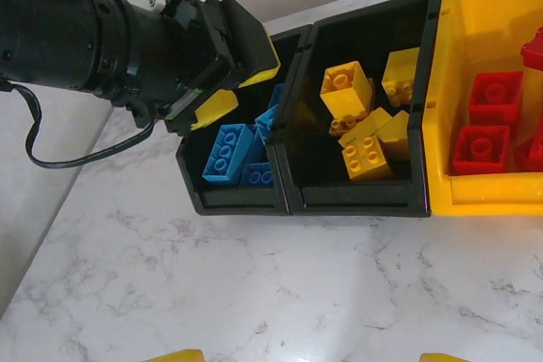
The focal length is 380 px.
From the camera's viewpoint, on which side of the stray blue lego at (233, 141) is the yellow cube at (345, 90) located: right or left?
right

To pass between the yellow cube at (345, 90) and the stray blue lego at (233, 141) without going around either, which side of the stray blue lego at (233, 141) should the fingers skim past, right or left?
right

